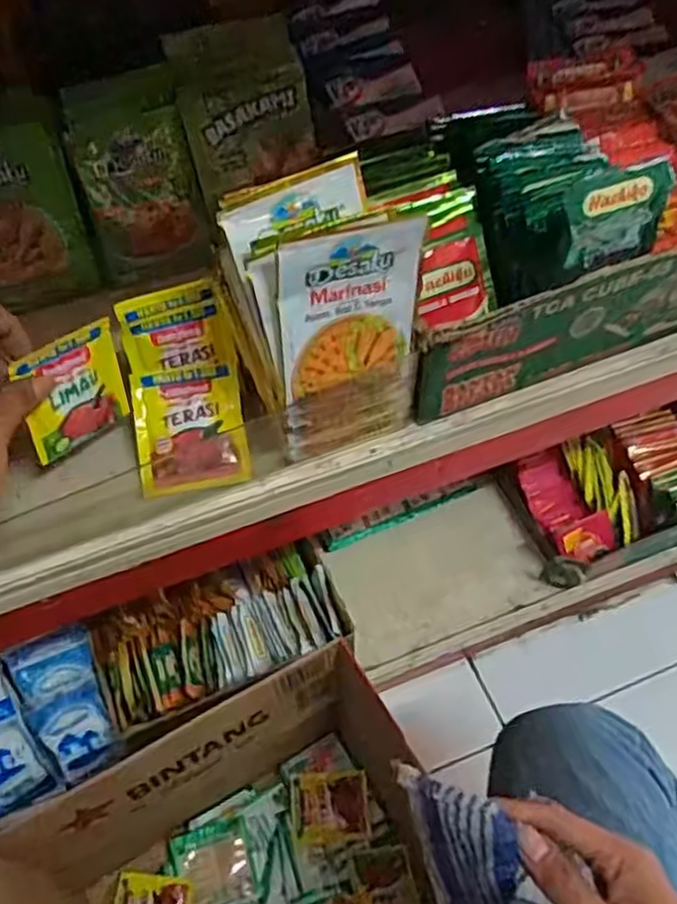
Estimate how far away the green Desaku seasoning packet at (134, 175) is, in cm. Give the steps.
Edge pixels: (109, 77), (162, 279)
Actual size ≈ 16.1 cm
Size in pixels = √((162 − 109)² + (279 − 77)²) = 209 px
Focal length ≈ 740 px
Distance from the camera = focal length × actual size ÷ size in pixels = 740 × 16.1 ÷ 209 = 57.0 cm
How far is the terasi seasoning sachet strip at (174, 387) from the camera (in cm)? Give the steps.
Edge pixels: (168, 288), (200, 490)
Actual size ≈ 13.1 cm
Size in pixels = √((200 − 168)² + (490 − 288)²) = 205 px
Distance from the camera = focal length × actual size ÷ size in pixels = 740 × 13.1 ÷ 205 = 47.3 cm
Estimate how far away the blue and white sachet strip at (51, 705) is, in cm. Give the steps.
Edge pixels: (41, 639), (91, 773)
Actual size ≈ 14.7 cm
Size in pixels = √((91 − 41)² + (773 − 639)²) = 143 px
Distance from the camera = focal length × actual size ÷ size in pixels = 740 × 14.7 ÷ 143 = 76.1 cm
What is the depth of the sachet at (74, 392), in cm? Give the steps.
Edge pixels: (108, 318), (42, 467)
Actual size ≈ 9.7 cm
Size in pixels = √((108 − 42)² + (467 − 318)²) = 163 px
Distance from the camera = focal length × actual size ÷ size in pixels = 740 × 9.7 ÷ 163 = 44.0 cm
